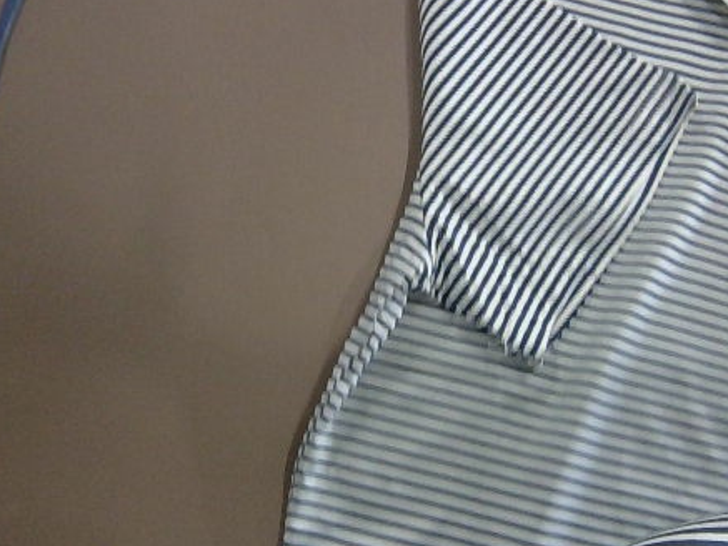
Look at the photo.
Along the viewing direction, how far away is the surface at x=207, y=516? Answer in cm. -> 34.5cm.
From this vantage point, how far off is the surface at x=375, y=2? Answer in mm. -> 400mm.
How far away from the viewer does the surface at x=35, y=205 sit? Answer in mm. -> 365mm.
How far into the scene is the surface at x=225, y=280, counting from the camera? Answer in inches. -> 14.4in.
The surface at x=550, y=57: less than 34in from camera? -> Yes.
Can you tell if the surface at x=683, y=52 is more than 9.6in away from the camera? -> Yes.
